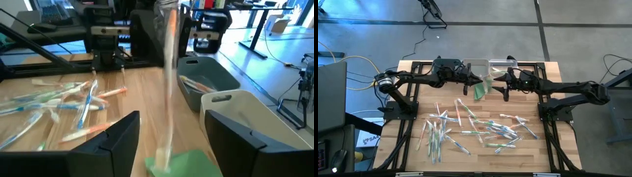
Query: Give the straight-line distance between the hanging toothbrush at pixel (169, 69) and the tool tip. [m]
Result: About 0.050 m from the hanging toothbrush at pixel (169, 69).
